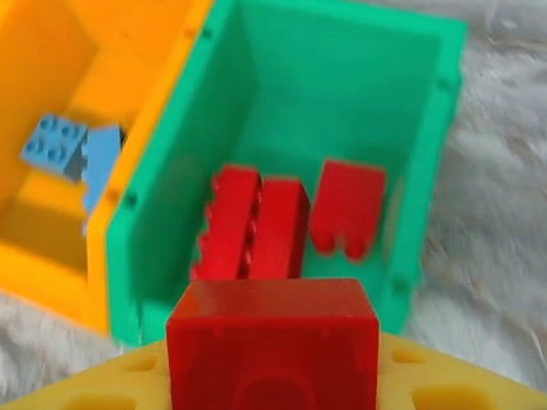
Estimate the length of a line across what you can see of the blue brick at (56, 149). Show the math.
Actual span ≈ 3.3 cm
Endpoints: (48, 172), (68, 119)
Apparent span = √((68 − 48)² + (172 − 119)²) = 57 px
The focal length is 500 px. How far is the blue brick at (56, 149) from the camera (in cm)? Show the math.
Distance = focal length × actual span ÷ apparent span = 500 × 3.3 ÷ 57 = 28.9 cm
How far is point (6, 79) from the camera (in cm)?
27.4
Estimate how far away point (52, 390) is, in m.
0.071
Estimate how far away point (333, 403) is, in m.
0.063
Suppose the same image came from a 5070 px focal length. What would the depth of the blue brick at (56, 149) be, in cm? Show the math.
Distance = focal length × actual span ÷ apparent span = 5070 × 3.3 ÷ 57 = 293.5 cm
